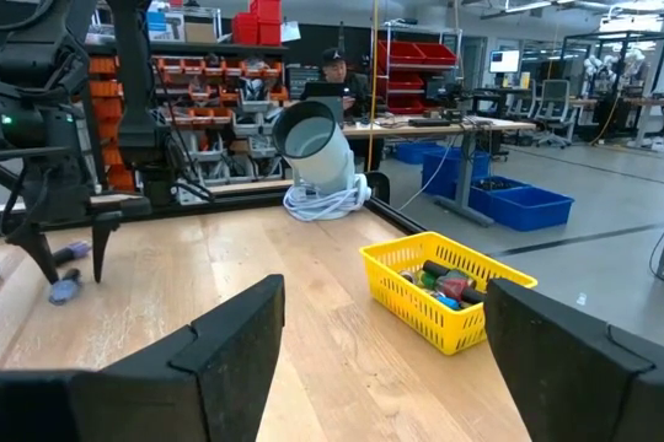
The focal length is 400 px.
How far off is the yellow tray seen at (454, 329) from whoever took this picture (cm)? Tell me briefly. Somewhere near 34.2cm.
How far left or right should I steer the arm to line up with the yellow tray seen at (454, 329) (cm)? Tell me briefly. I'd say 8.5cm right.
Vertically, in the tool's frame, how far is it from the tool tip's line to the yellow tray seen at (454, 329) (cm)? Tell me briefly. Go 15.1cm down.
